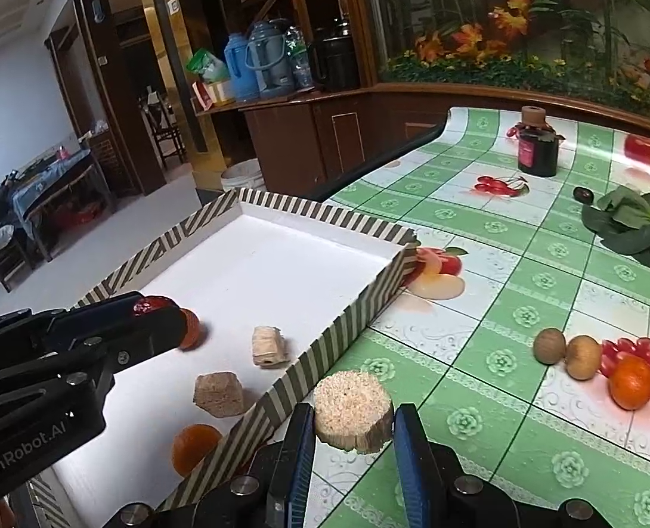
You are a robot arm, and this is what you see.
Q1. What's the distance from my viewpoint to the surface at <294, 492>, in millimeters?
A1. 74 millimeters

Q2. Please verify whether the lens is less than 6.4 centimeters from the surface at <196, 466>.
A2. No

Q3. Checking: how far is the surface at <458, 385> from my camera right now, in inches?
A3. 8.2 inches

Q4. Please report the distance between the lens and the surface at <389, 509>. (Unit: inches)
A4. 6.0 inches

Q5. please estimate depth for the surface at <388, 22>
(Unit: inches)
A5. 48.9 inches

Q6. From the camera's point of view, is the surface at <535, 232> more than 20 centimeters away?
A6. Yes

